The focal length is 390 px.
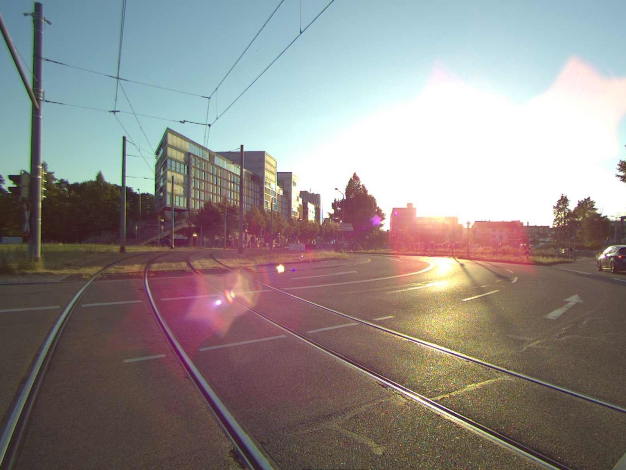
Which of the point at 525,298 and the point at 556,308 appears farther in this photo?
the point at 525,298

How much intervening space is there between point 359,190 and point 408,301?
224 ft

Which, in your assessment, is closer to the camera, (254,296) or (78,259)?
(254,296)

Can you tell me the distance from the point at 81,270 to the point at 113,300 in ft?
19.7

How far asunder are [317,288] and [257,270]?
5.19 metres

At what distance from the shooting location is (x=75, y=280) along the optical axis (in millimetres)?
10814

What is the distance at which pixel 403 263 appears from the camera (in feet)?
63.0

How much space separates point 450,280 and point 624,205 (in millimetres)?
86011

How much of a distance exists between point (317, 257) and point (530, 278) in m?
11.2

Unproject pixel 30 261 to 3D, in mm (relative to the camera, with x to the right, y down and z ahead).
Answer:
(-9246, 832, 13359)

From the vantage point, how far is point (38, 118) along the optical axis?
13704 mm

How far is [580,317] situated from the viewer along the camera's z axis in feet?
21.9

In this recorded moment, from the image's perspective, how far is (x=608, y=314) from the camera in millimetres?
7003

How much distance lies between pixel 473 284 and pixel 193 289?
7748 mm

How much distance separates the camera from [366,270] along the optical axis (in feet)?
47.9

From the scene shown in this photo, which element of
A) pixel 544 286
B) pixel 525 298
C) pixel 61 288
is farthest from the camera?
pixel 544 286

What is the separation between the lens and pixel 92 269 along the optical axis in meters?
13.6

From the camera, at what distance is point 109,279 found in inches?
430

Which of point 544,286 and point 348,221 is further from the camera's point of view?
point 348,221

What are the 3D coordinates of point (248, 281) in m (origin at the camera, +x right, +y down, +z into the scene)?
(-1.83, 1.27, 11.21)

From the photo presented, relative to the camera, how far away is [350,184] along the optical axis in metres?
76.9

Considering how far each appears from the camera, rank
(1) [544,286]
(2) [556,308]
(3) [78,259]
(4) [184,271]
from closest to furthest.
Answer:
1. (2) [556,308]
2. (1) [544,286]
3. (4) [184,271]
4. (3) [78,259]

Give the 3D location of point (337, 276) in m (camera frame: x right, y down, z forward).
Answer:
(0.82, 1.30, 12.44)
